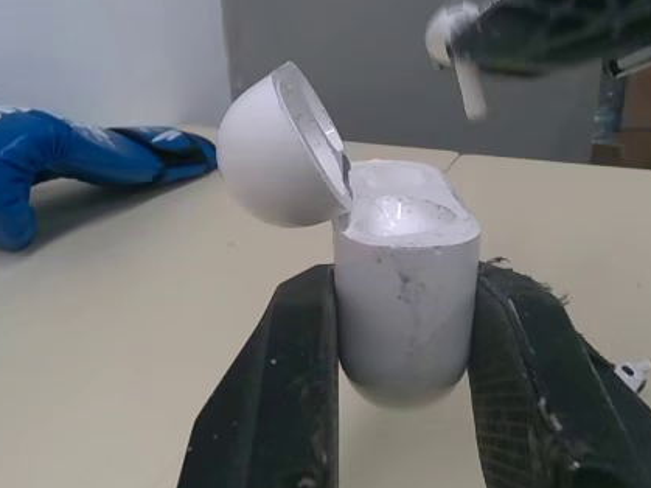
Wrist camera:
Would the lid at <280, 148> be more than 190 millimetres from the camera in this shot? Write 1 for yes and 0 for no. 0
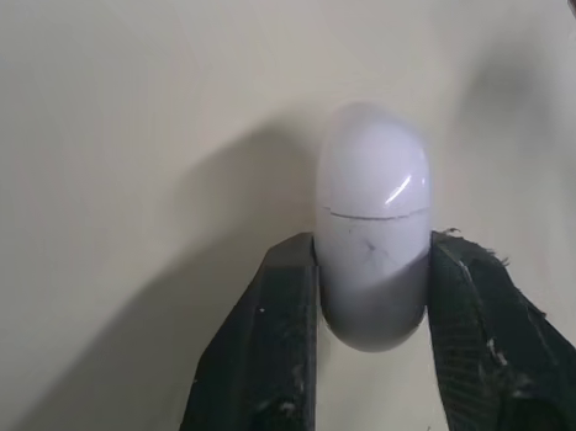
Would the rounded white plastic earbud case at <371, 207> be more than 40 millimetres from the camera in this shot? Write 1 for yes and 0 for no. 1
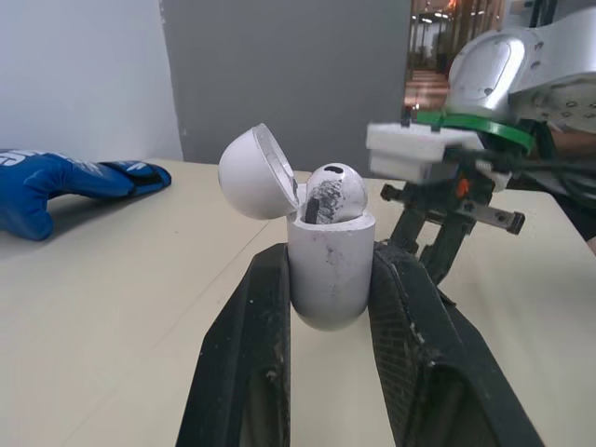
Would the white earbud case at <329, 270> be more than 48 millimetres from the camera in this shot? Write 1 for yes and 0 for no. 1
